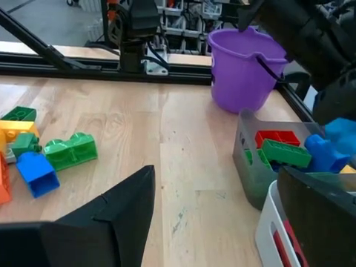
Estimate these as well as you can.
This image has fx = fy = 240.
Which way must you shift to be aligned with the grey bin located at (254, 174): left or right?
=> Right.
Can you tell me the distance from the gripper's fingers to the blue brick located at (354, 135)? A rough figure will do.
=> Approximately 10 inches.
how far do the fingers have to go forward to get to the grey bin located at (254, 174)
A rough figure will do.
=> Approximately 6 inches.
